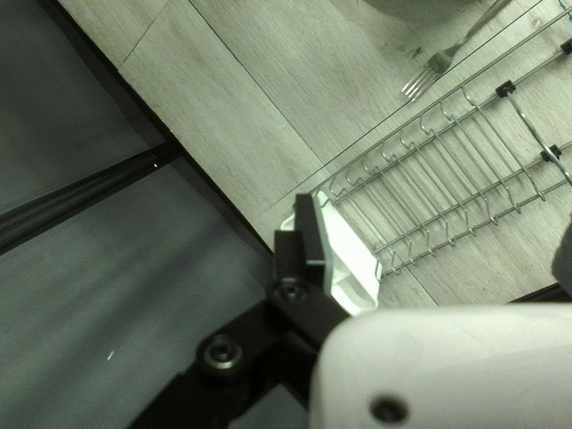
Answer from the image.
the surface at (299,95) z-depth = 22.3 in
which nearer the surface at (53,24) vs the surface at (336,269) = The surface at (336,269)
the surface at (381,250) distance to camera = 24.3 in
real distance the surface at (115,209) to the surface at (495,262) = 20.3 in
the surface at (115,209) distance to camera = 23.1 in
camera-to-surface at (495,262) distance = 22.5 in
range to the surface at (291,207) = 25.2 in
